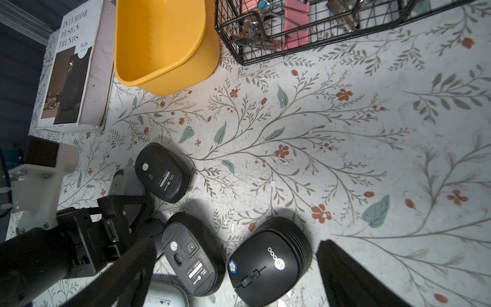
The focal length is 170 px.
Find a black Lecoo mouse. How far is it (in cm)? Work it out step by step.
Location: (267, 260)
Opposite edges: (237, 294), (302, 231)
Apparent size = √((302 − 237)² + (294 − 231)²) = 91 px
Actual size ≈ 9.9 cm
Depth = focal length × actual size / apparent size = 170 × 9.9 / 91 = 18.5 cm
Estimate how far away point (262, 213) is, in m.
0.213
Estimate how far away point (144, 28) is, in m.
0.318
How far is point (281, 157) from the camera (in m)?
0.215
